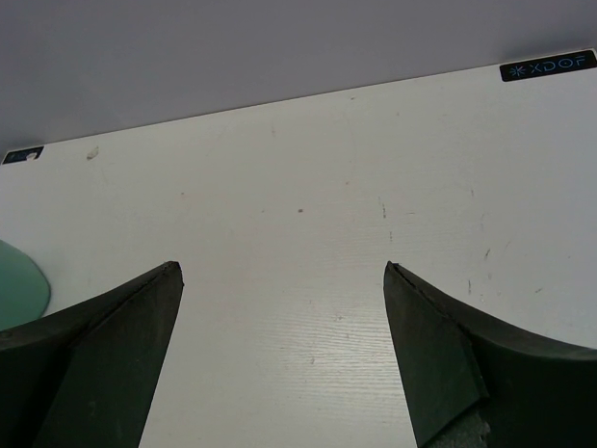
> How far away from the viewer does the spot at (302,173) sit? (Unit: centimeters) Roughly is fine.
54 centimeters
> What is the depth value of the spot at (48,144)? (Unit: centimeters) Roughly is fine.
79 centimeters
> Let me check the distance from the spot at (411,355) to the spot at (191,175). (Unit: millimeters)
552 millimeters
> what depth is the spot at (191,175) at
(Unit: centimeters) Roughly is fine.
61 centimeters
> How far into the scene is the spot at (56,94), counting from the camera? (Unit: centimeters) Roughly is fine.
67 centimeters
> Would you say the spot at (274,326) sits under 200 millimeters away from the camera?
no
